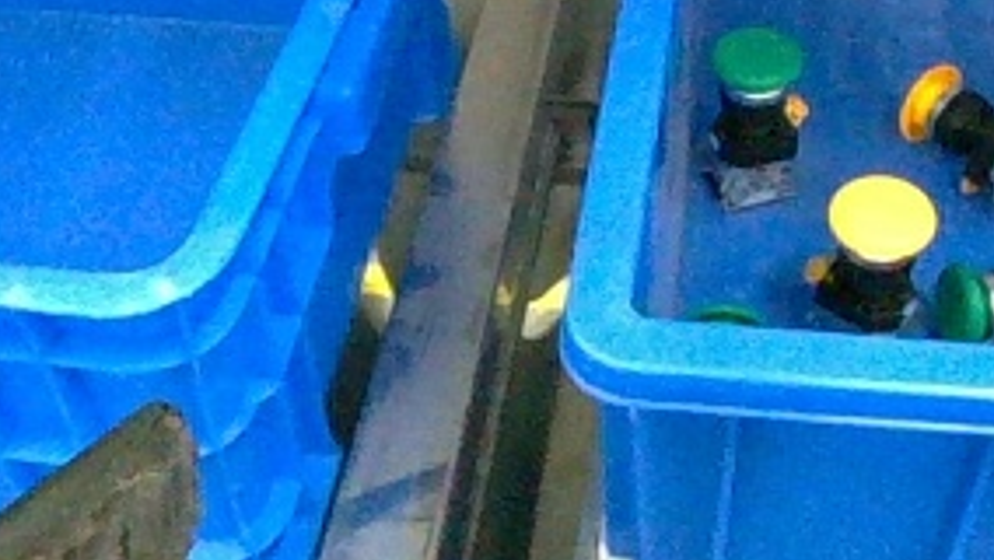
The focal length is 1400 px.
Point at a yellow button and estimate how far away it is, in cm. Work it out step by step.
Position in the image: (883, 222)
Edge pixels: (831, 220), (936, 220)
Size in the image = 936 − 831 = 105 px
Real size ≈ 4.0 cm
Depth = focal length × real size / size in the image = 1400 × 4.0 / 105 = 53.3 cm
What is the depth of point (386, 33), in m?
0.507
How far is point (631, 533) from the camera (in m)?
0.420
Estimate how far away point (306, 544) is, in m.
0.457
